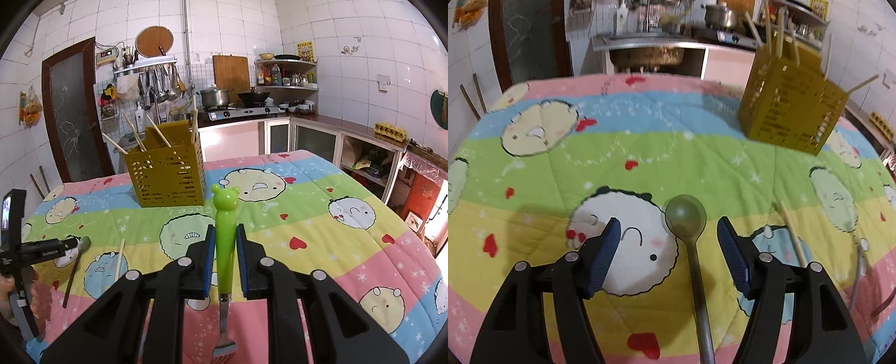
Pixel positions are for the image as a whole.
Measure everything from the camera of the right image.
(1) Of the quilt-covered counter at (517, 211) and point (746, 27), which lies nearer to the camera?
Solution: The quilt-covered counter at (517, 211)
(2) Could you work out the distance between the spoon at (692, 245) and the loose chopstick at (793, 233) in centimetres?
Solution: 10.9 centimeters
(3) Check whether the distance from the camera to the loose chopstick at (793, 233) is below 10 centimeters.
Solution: No
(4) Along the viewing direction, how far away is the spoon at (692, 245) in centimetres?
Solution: 14.9 centimeters
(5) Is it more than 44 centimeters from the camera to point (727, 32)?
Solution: Yes
